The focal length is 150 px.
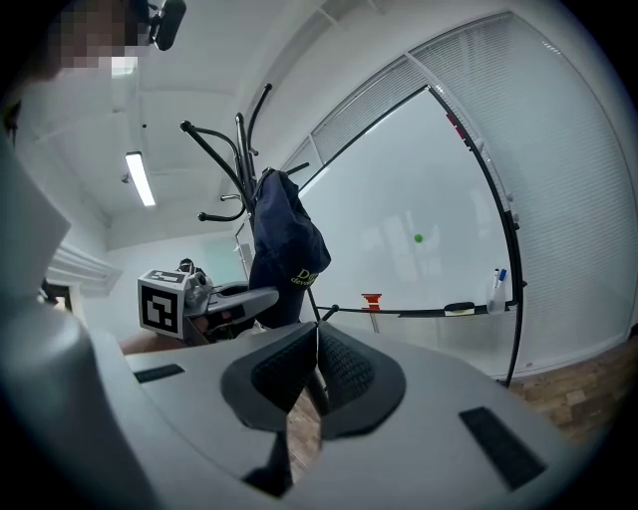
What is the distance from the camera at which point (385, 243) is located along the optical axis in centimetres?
65.0

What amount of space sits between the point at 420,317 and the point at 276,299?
0.62 metres

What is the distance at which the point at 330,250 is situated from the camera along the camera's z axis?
0.92 m

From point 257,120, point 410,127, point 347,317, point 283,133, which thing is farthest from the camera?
point 257,120

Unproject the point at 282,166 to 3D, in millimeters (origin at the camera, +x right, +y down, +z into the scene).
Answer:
(-450, -1043, 1666)

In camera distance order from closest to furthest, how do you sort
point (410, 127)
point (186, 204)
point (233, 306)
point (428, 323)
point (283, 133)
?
point (233, 306) < point (410, 127) < point (428, 323) < point (283, 133) < point (186, 204)

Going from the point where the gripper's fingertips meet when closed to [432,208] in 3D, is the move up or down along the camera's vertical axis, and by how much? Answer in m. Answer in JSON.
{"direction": "up", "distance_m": 0.217}

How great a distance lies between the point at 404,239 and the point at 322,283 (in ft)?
2.06

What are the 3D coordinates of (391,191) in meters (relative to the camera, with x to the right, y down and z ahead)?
(0.304, -0.258, 0.580)

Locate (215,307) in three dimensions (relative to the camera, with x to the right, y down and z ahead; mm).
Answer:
(-134, 71, 167)

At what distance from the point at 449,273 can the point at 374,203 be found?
1.405ft

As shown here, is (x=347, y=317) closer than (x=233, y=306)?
No

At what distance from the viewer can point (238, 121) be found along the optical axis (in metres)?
0.37

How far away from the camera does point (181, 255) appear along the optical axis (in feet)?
8.63

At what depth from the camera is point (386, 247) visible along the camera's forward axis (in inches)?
25.57

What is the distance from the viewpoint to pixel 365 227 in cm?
71.3

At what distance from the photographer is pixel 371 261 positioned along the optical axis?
2.366ft

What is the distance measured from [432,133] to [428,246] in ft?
1.43

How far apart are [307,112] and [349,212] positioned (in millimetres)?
1355

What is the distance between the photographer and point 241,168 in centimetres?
34.4

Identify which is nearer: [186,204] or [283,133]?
[283,133]

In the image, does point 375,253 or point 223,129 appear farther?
point 223,129

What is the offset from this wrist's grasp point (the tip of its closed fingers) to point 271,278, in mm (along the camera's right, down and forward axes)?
(-64, -14, 109)

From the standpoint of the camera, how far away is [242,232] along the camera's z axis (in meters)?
3.23

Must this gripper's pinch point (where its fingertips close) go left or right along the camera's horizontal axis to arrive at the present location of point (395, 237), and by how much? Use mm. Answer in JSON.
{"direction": "right", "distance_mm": 334}

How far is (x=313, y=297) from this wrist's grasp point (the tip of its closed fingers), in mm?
1092

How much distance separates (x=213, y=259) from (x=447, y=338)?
13.289ft
